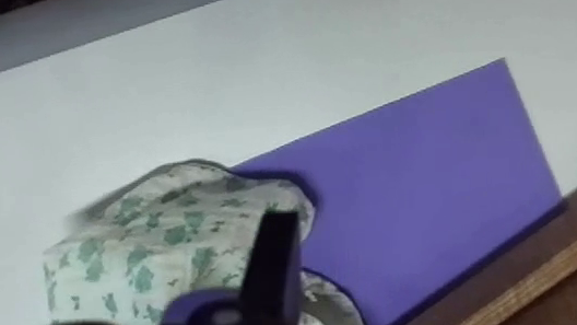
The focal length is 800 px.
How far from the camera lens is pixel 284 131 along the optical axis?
501 millimetres

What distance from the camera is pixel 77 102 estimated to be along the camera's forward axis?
518mm

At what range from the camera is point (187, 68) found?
0.51 meters

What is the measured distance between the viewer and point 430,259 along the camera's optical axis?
0.50m

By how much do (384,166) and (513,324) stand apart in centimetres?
12.2

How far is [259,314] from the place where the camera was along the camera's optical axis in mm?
119

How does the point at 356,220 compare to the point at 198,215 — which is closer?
the point at 198,215

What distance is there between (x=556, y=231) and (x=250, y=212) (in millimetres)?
180

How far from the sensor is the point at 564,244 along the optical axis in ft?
1.46

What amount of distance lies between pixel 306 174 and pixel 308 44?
81 millimetres

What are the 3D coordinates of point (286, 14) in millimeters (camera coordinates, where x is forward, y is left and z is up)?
(492, 0, 90)

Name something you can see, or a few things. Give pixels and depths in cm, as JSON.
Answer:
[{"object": "cloth", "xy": [145, 251], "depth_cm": 45.7}]

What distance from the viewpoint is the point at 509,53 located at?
47.7 centimetres

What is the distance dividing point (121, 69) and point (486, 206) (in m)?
0.24

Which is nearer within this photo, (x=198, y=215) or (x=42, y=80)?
(x=198, y=215)

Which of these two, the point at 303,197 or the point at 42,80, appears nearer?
the point at 303,197

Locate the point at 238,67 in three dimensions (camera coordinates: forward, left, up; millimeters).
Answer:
(501, 30, 59)

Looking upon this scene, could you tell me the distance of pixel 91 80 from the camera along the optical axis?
0.52 metres
